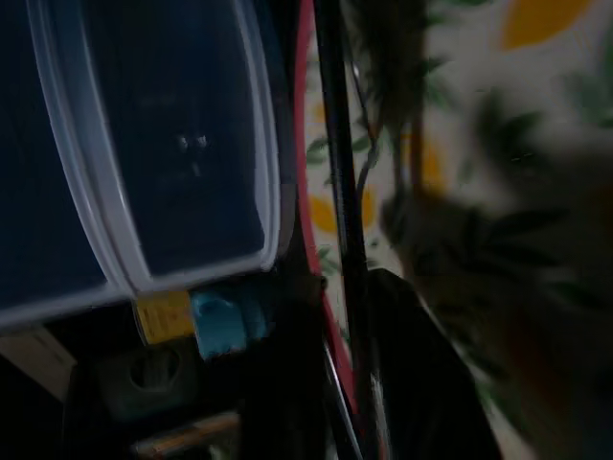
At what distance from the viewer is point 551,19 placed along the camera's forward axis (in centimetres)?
5.8

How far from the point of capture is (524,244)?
7.1cm

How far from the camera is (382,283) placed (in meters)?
0.091

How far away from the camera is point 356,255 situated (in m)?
0.092

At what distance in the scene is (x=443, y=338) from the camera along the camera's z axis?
0.260 feet

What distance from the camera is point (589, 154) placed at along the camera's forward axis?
0.058 m

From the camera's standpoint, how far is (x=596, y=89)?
0.064 metres
